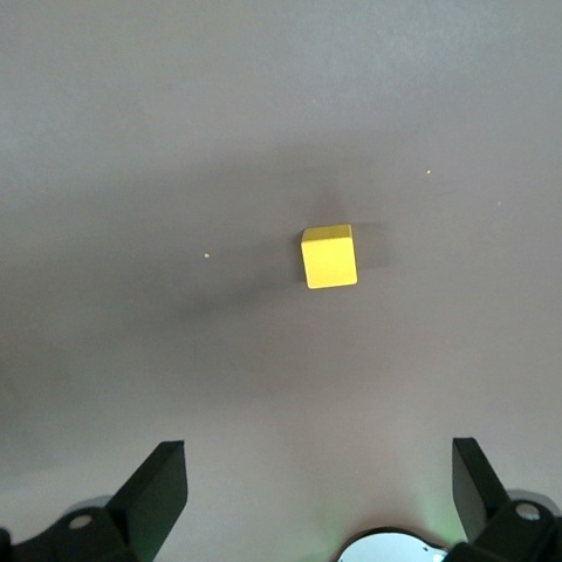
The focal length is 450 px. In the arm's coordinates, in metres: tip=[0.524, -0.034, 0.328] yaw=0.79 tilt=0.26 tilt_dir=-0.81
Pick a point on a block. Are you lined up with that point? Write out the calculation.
Block: pixel (328, 256)
Going straight down, the gripper lands at: (338, 222)
Offset right in the picture ≈ -0.009 m
Offset up in the picture ≈ -0.024 m
Picture right, in the arm's axes = (cos(yaw), sin(yaw)) = (cos(0.79), sin(0.79)) = (0.704, 0.710)
Picture up, in the arm's axes = (-sin(yaw), cos(yaw)) = (-0.710, 0.704)
Move = offset right · picture right + offset up · picture up = -0.009 · (0.704, 0.710) + (-0.024) · (-0.710, 0.704) = (0.011, -0.023) m
New position = tip + move = (0.524, -0.034) + (0.011, -0.023) = (0.535, -0.057) m
Distance to move = √(0.011² + (-0.023)²) = 0.025 m
Lined up (within 0.02 m)? 0.025 ≥ 0.02, so no
